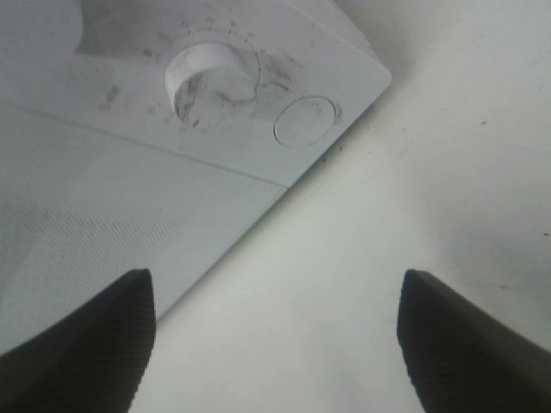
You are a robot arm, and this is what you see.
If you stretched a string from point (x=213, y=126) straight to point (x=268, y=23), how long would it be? Approximately 5.0 centimetres
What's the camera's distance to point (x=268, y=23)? Approximately 18.2 centimetres
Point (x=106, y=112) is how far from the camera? Approximately 18.8 centimetres
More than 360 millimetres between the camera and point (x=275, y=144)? No
